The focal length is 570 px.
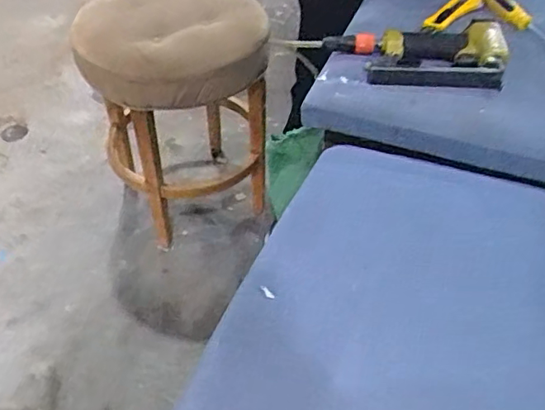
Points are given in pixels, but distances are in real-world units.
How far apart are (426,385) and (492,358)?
7.0cm

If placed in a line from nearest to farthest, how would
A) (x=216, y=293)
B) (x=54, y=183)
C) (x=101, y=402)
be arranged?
(x=101, y=402) < (x=216, y=293) < (x=54, y=183)

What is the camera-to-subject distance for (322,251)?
62.6 centimetres

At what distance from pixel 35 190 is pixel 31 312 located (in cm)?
52.6

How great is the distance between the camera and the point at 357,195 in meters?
0.68

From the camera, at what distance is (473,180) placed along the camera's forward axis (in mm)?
694

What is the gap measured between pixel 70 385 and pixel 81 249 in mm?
442

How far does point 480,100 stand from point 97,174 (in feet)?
4.63

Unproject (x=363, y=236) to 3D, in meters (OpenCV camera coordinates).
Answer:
(0.102, 0.035, 0.637)

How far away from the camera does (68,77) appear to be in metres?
2.27

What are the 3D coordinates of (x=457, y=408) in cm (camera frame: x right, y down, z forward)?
(16.3, 17.9, 50.1)

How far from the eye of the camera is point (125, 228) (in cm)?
169.1

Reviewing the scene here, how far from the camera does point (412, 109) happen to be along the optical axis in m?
0.74

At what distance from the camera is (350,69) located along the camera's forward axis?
796 millimetres

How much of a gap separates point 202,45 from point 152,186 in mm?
389

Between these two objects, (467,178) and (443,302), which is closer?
(443,302)

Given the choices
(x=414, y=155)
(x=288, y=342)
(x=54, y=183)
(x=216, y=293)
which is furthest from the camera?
(x=54, y=183)

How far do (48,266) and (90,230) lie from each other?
0.16 meters

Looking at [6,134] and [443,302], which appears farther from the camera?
[6,134]

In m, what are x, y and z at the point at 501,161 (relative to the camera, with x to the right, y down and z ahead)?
(0.281, -0.053, 0.700)

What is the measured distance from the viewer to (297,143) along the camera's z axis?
3.251 ft

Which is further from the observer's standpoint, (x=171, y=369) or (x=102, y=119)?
(x=102, y=119)

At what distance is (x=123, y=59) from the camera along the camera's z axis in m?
1.25
